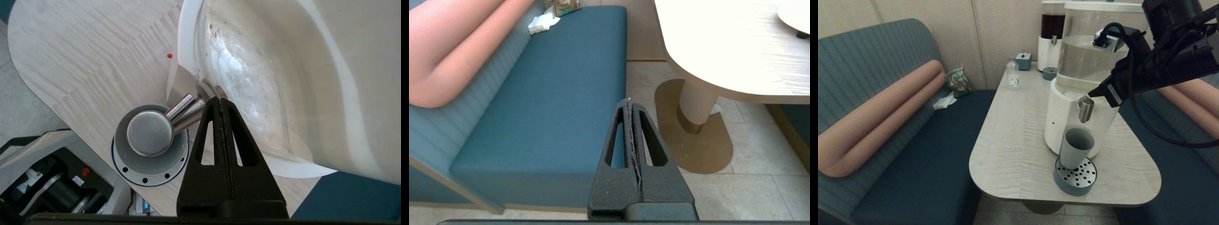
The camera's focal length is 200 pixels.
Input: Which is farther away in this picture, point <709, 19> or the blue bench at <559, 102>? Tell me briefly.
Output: The more distant is the blue bench at <559, 102>.
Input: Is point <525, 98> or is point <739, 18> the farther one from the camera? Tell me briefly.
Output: It's point <525, 98>.
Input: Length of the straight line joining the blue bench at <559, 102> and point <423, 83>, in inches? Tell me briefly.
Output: My estimate is 13.7 inches.
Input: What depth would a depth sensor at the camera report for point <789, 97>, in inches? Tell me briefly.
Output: Point <789, 97> sits about 12.9 inches away.
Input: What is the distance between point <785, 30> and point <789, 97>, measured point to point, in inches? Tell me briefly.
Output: They're about 9.3 inches apart.
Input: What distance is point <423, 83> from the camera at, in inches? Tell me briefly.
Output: Point <423, 83> sits about 17.5 inches away.
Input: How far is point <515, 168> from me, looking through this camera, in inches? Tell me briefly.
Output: Close to 21.1 inches.
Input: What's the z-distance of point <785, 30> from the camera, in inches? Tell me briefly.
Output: Close to 18.2 inches.
